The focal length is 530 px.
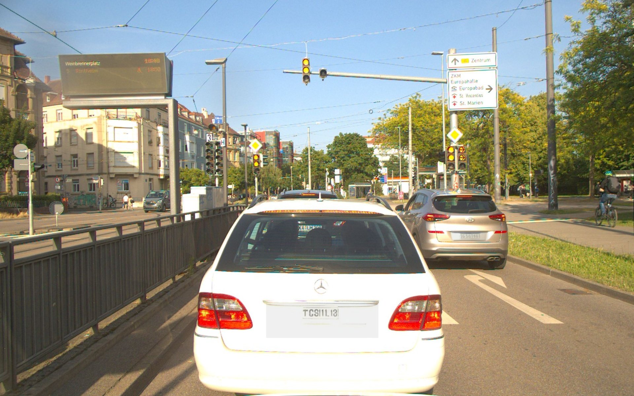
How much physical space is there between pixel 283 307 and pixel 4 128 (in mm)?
45066

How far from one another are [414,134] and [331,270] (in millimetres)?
66750

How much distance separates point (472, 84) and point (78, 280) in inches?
661

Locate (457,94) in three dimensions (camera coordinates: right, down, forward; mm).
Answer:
(4836, -3414, 19007)

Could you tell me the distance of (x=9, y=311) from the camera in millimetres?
3464

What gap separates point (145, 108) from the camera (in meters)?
8.53

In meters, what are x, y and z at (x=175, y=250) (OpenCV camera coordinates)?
(-2.15, 0.78, 7.82)

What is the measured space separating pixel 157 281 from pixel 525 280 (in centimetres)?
654

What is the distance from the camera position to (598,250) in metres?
11.8

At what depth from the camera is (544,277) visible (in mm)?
10132

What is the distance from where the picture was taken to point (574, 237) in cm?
1512

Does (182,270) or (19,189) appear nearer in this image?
(182,270)

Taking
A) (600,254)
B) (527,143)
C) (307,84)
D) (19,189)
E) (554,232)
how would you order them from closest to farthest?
(600,254), (554,232), (307,84), (19,189), (527,143)

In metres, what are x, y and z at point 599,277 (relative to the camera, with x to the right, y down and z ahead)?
(4.73, 1.34, 9.10)

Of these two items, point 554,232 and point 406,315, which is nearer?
point 406,315

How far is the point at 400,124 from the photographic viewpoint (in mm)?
67714

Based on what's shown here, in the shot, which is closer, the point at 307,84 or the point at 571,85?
the point at 307,84

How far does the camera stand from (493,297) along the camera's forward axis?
8.13 meters

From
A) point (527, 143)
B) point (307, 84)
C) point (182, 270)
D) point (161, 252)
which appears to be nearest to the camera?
point (161, 252)

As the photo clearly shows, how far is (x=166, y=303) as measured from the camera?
6590mm

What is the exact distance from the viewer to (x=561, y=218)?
23.6m

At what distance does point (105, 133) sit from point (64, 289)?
2949 inches

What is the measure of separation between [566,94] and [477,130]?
94.3 feet
